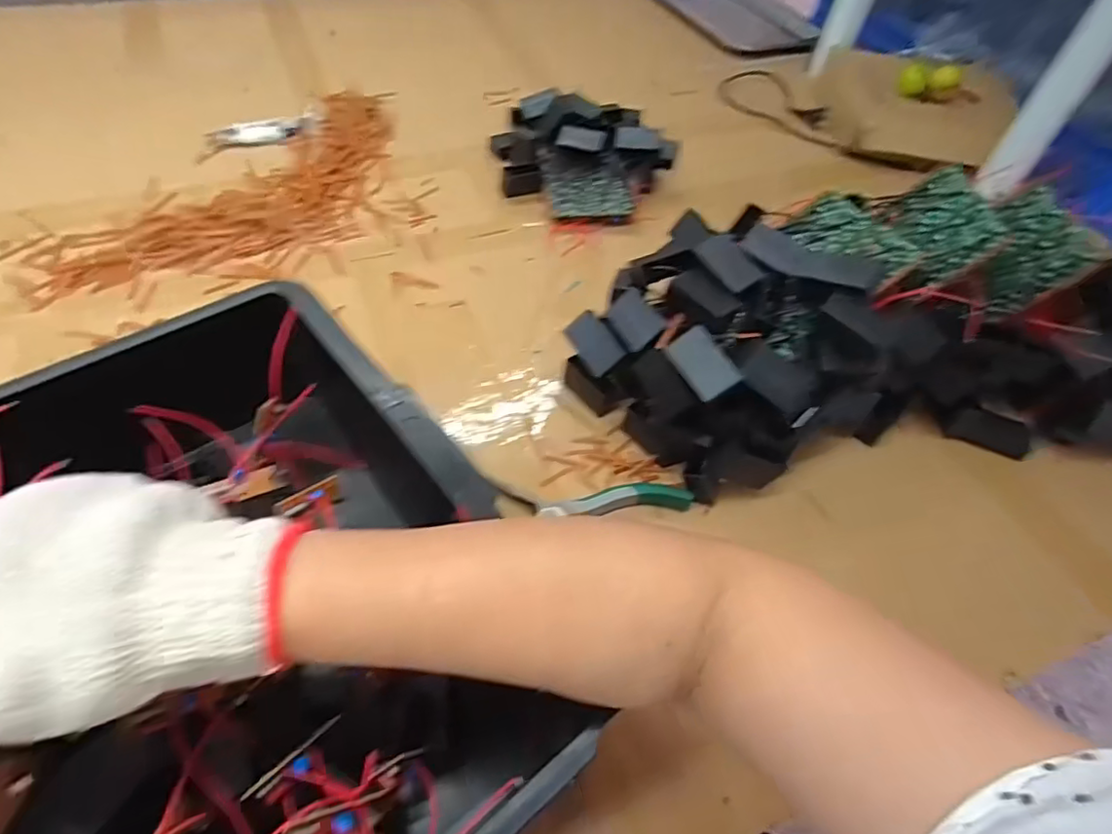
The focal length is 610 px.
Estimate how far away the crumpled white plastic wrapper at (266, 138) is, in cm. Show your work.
Endpoints: (205, 145), (320, 122)
Actual size ≈ 13.3 cm
Size in pixels = √((320 - 205)² + (145 - 122)²) = 117 px
Depth = focal length · actual size / size in pixels = 610 · 13.3 / 117 = 69.3 cm
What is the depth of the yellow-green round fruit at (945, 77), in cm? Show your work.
Endpoints: (928, 79), (962, 79)
Actual size ≈ 4.5 cm
Size in pixels = 962 - 928 = 34 px
Depth = focal length · actual size / size in pixels = 610 · 4.5 / 34 = 80.7 cm
